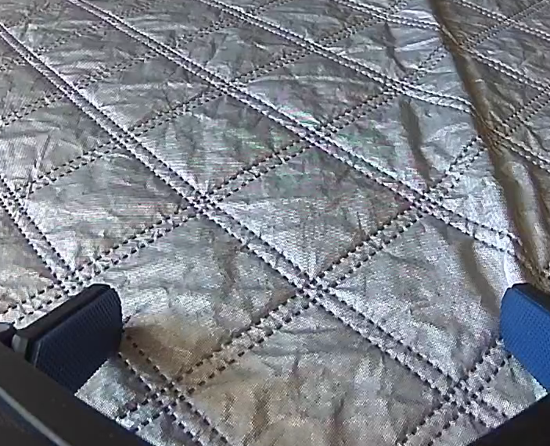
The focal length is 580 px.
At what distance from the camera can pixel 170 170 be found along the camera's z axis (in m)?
0.204

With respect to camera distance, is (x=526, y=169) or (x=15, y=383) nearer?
(x=15, y=383)

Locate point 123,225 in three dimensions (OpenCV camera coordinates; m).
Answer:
(-0.049, 0.001, 0.185)

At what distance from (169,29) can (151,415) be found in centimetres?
20.8

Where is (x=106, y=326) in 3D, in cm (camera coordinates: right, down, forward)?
(-4.2, 2.6, 13.9)

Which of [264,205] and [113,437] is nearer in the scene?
[113,437]

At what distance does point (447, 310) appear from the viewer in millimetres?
155

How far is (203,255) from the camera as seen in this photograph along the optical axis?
6.88 inches

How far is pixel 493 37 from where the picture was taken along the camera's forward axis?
0.267 metres

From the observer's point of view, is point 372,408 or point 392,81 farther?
point 392,81

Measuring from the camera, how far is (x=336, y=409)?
5.39 inches

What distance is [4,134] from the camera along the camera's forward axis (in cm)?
22.3

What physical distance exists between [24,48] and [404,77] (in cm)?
19.7

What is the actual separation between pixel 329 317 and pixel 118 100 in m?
0.138

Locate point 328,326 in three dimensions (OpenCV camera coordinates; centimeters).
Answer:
(1.4, 2.8, 15.5)

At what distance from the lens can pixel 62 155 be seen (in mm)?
212

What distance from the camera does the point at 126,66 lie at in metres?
0.261

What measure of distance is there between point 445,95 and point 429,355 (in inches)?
4.80

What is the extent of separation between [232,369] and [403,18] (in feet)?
0.692

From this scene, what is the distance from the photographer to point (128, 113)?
0.752 feet

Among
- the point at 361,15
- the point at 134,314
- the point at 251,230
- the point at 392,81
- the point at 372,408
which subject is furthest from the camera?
the point at 361,15

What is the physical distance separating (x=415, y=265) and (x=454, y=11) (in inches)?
7.18

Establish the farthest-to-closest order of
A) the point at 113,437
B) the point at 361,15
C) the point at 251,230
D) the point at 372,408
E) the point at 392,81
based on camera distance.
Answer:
the point at 361,15 > the point at 392,81 > the point at 251,230 > the point at 372,408 > the point at 113,437
